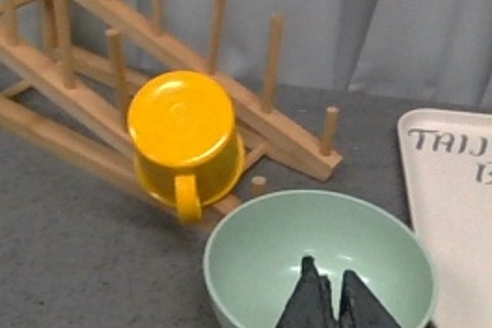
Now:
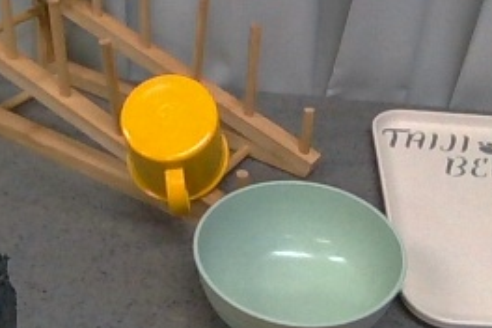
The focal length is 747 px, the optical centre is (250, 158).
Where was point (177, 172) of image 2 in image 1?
[188, 178]
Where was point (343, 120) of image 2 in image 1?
[367, 117]
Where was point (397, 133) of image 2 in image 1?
[425, 134]
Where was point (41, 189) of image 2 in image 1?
[42, 187]
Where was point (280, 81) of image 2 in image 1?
[300, 74]
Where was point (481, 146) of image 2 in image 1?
out of view
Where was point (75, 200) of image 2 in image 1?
[78, 200]
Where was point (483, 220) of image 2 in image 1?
out of view
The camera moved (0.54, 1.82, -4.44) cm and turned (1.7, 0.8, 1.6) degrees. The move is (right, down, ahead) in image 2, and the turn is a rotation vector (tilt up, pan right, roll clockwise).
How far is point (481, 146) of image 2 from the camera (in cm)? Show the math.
Same point in image 1: out of view, so can't triangulate
Depth ≈ 70.1 cm
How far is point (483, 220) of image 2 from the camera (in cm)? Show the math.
Same point in image 1: out of view, so can't triangulate
Depth ≈ 60.3 cm
